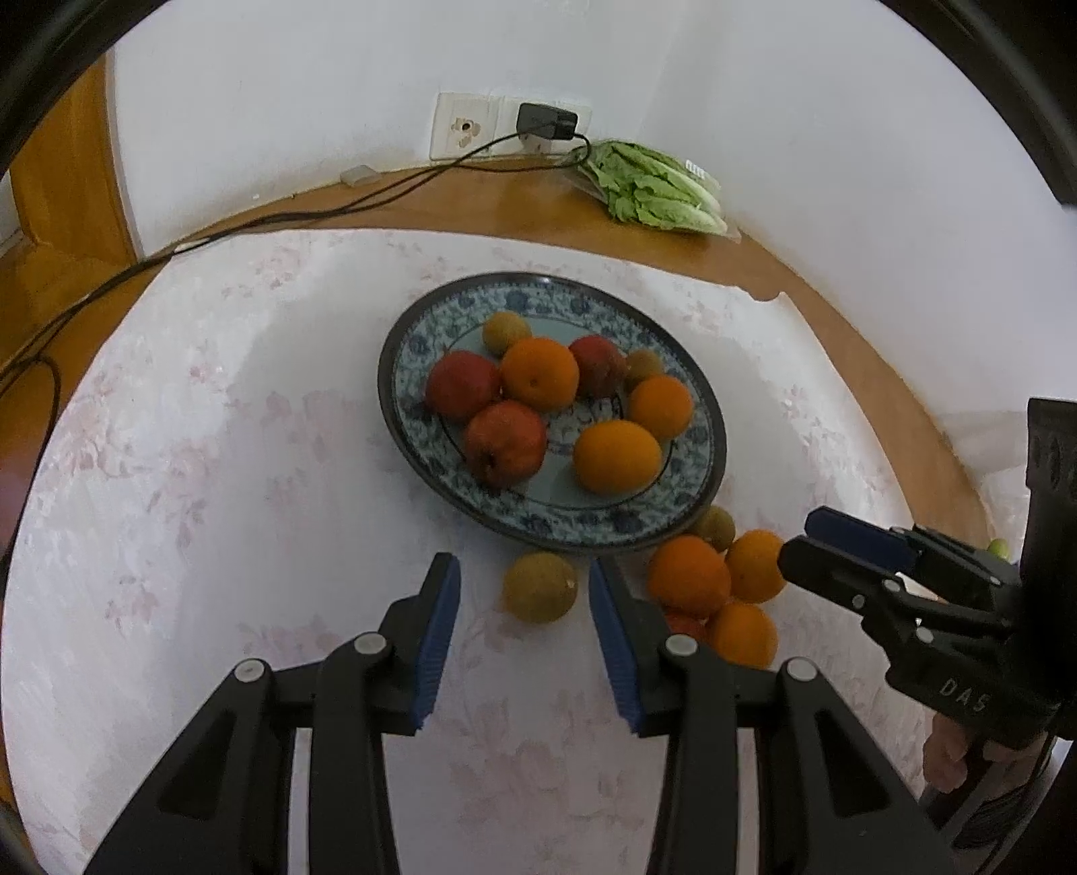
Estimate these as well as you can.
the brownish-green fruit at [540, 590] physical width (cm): 2.6
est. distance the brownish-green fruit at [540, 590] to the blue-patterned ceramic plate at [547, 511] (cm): 4.0
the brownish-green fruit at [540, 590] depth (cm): 13.3
